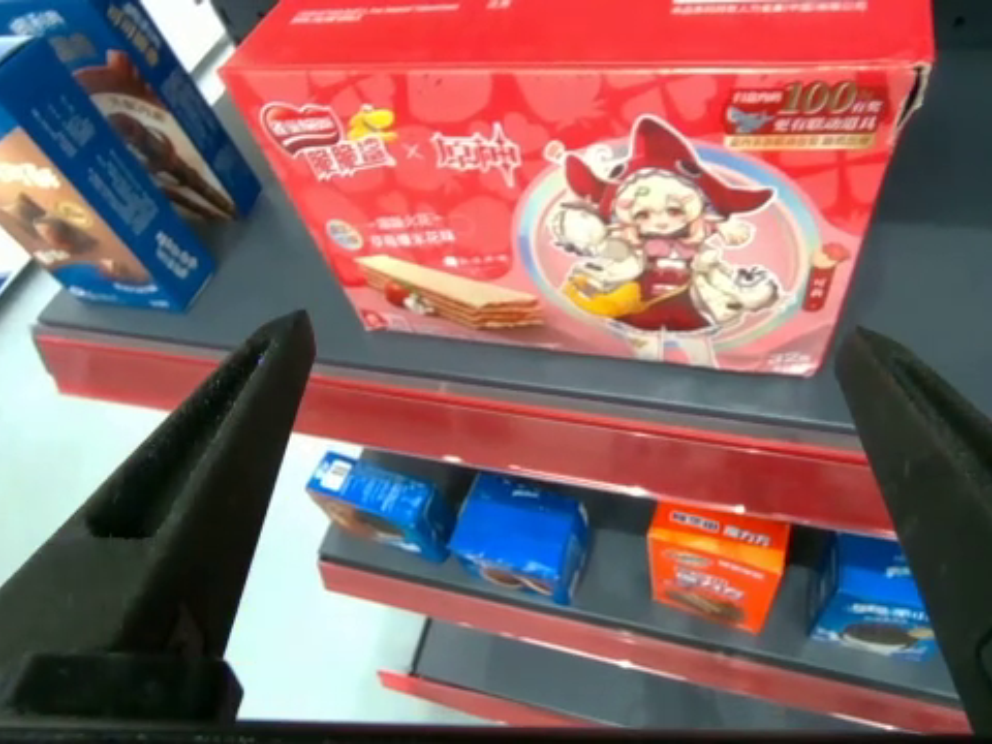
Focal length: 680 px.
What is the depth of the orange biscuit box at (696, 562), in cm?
52.5
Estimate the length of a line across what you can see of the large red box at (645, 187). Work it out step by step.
Actual size: about 22.4 cm
Edge pixels: (286, 187), (879, 187)
Apparent size = 879 - 286 = 593 px
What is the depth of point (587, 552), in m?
0.708
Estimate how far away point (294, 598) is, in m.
1.300
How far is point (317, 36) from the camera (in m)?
0.241
